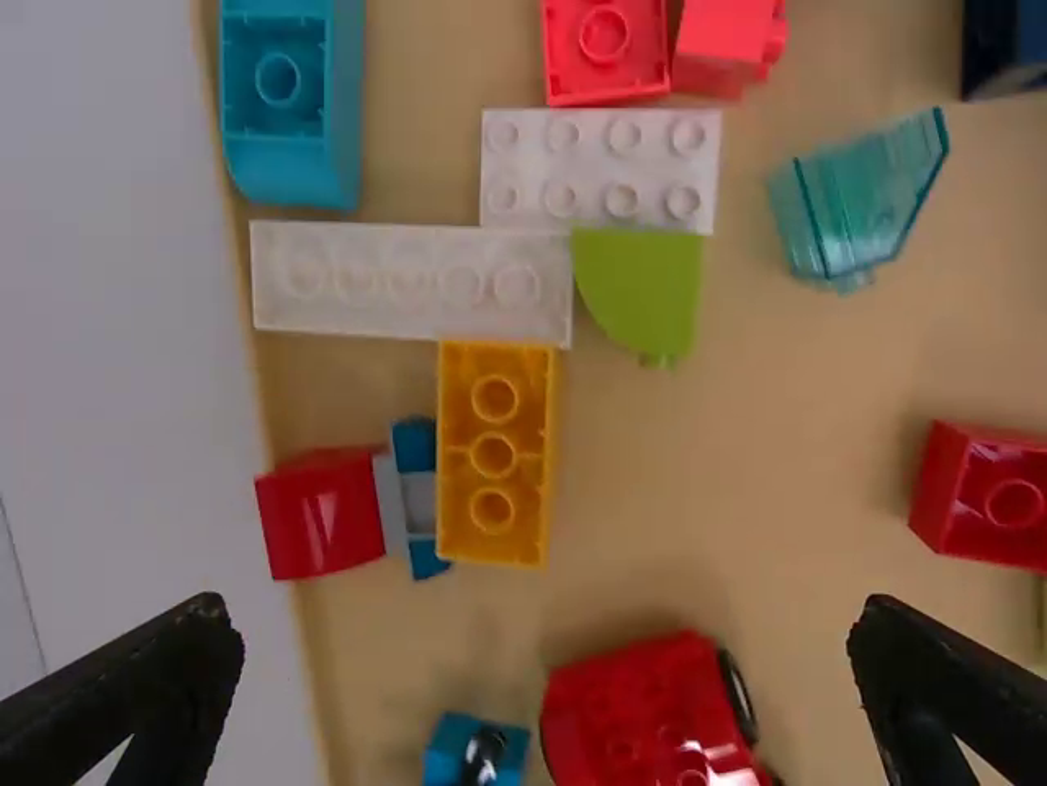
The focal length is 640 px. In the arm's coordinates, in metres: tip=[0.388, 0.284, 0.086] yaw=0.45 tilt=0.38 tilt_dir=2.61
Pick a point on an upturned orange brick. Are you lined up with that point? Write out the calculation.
Upturned orange brick: at (496, 454)
Spot straight below the gripper: (614, 462)
Offset right in the picture ≈ -0.031 m
Offset up in the picture ≈ 0.006 m
Picture right, in the arm's axes = (cos(yaw), sin(yaw)) = (cos(0.45), sin(0.45)) = (0.900, 0.435)
Picture up, in the arm's axes = (-sin(yaw), cos(yaw)) = (-0.435, 0.900)
Move = offset right × picture right + offset up × picture up = -0.031 × (0.900, 0.435) + 0.006 × (-0.435, 0.900) = (-0.031, -0.008) m
Goal = tip + move = (0.388, 0.284) + (-0.031, -0.008) = (0.357, 0.276) m
Length of the move = √((-0.031)² + (-0.008)²) = 0.032 m
Lined up (within 0.02 m)? 0.032 ≥ 0.02, so no
